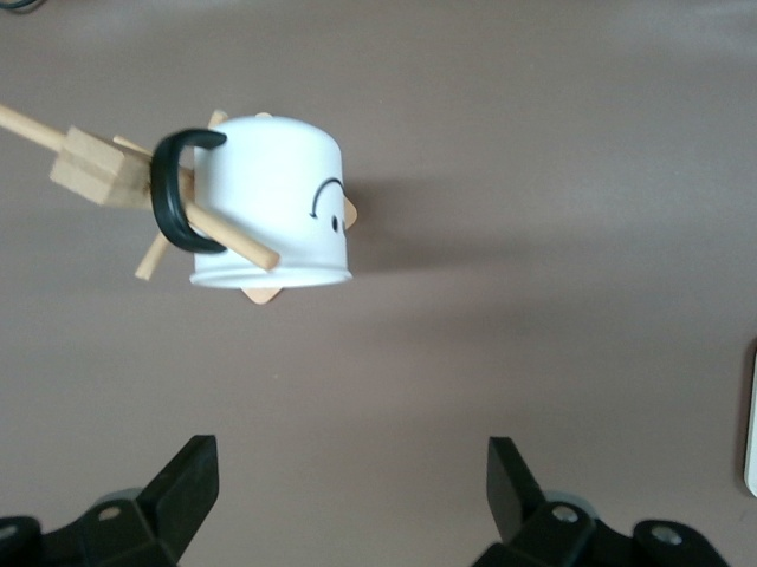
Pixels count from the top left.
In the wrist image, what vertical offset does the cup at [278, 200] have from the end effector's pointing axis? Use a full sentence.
In the wrist view, the vertical jog that puts the tool tip in line with the cup at [278, 200] is 103 millimeters up.

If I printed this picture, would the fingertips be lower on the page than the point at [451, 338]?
Yes.

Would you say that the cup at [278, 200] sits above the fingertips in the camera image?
Yes.

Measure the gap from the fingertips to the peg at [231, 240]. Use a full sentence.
Measured at the fingertips, my distance to the peg at [231, 240] is 115 millimeters.

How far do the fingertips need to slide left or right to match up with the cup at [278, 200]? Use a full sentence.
The arm's lateral step to align the jaws with the cup at [278, 200] is 47 millimeters left.

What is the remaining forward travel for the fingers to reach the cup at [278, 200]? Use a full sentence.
Along the tool axis, the cup at [278, 200] sits beyond the tool tip by 99 millimeters.

